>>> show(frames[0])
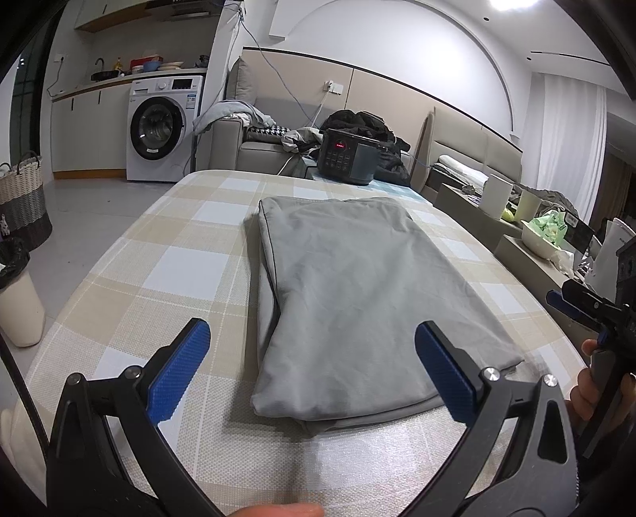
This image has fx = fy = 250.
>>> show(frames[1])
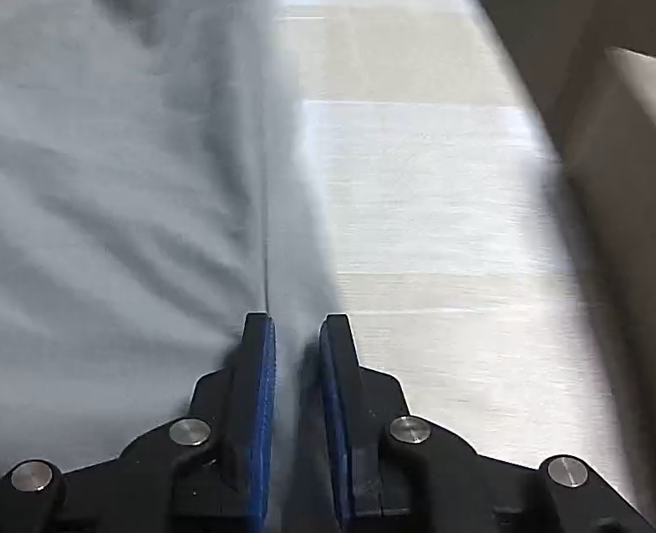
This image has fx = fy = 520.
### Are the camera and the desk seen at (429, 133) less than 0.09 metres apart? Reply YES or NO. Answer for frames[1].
NO

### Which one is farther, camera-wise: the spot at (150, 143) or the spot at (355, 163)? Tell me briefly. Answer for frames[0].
Farther: the spot at (150, 143)

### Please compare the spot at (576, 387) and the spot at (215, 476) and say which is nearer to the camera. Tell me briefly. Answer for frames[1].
Should be the spot at (215, 476).

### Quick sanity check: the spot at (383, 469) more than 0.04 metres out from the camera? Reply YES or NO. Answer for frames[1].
YES

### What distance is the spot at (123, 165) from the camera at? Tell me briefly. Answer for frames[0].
1.6 metres.

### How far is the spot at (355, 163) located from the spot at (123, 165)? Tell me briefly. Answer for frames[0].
Somewhere around 2.0 metres.

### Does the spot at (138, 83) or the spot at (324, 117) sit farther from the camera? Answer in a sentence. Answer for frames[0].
The spot at (324, 117) sits farther back.

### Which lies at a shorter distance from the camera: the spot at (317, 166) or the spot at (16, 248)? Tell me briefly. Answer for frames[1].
Closer: the spot at (16, 248)

